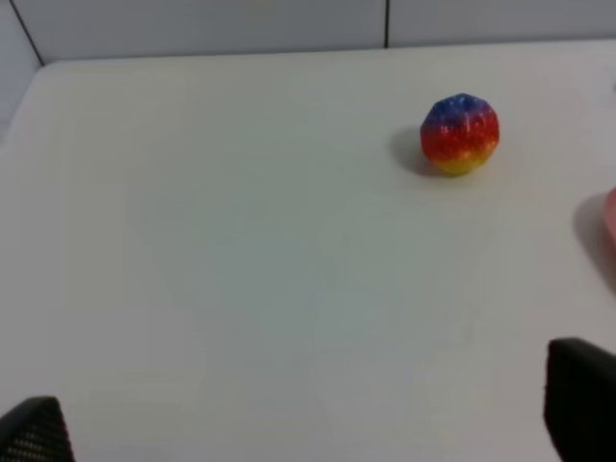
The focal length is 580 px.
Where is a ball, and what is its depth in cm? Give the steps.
Position in the image: (461, 133)
Edges: (439, 169), (481, 99)
Size in the image = √((481 - 439)² + (169 - 99)²) = 82 px
Physical size ≈ 7.4 cm
Depth = focal length × physical size / size in the image = 580 × 7.4 / 82 = 52.3 cm
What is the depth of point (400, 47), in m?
0.72
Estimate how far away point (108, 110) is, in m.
0.65
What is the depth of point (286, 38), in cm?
70.9
